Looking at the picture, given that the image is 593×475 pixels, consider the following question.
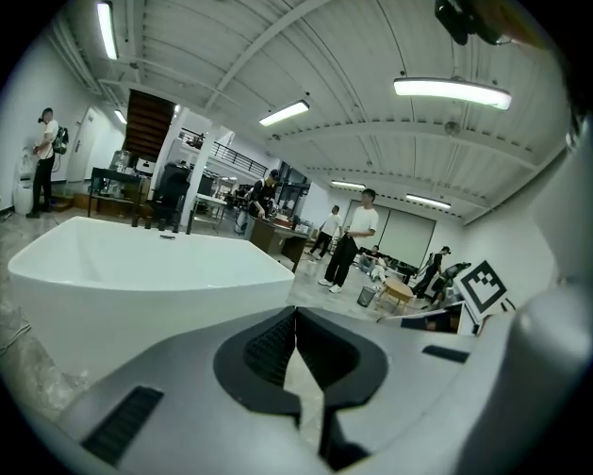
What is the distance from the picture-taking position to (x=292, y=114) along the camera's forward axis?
6.300 ft

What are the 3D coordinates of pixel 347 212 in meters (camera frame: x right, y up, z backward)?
(1.822, 0.895, -4.921)

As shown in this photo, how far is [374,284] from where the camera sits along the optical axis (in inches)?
141.50

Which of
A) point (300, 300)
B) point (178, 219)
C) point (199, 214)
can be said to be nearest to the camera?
point (178, 219)

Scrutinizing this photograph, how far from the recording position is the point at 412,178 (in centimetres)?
299.2

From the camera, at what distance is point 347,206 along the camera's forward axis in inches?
192.34

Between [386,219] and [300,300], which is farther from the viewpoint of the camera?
[386,219]

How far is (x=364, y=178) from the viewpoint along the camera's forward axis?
3834 mm

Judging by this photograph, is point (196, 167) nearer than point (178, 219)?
No

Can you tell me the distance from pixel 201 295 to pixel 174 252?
0.38 m

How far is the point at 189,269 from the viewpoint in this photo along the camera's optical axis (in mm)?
576

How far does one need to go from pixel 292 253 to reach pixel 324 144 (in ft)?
9.14

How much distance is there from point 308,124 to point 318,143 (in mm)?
685

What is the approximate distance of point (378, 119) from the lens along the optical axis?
174.2 centimetres

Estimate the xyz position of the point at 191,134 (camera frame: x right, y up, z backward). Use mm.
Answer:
(-5960, 5947, -5972)

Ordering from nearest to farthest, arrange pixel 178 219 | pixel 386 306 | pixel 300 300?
pixel 178 219, pixel 300 300, pixel 386 306

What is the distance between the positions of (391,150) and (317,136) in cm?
158.3

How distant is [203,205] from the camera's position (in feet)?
11.34

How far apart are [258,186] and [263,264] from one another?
1.63 m

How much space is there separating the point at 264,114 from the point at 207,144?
1.47 m

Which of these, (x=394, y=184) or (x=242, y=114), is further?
(x=394, y=184)

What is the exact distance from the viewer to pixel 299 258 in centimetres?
239.8

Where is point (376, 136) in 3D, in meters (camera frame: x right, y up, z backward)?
(1.532, 1.928, -2.182)
